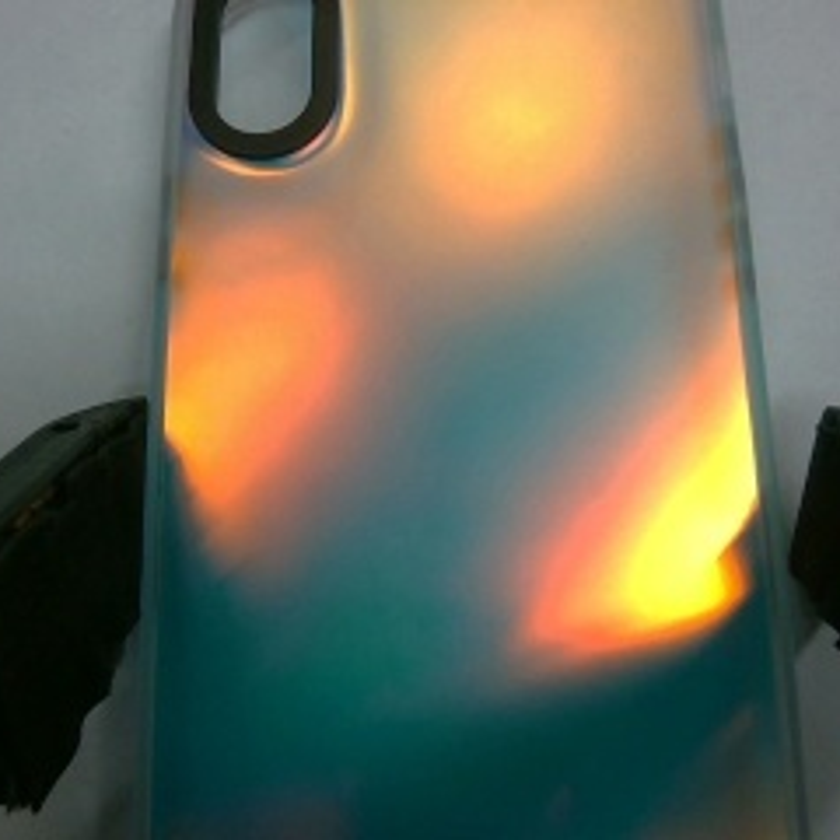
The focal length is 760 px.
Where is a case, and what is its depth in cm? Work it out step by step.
Position in the image: (474, 656)
Edge pixels: (162, 419), (761, 419)
Size in the image = 761 - 162 = 599 px
Real size ≈ 7.1 cm
Depth = focal length × real size / size in the image = 760 × 7.1 / 599 = 9.0 cm
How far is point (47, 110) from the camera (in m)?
0.112
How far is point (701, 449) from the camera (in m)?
0.087
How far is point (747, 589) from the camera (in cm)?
8.5
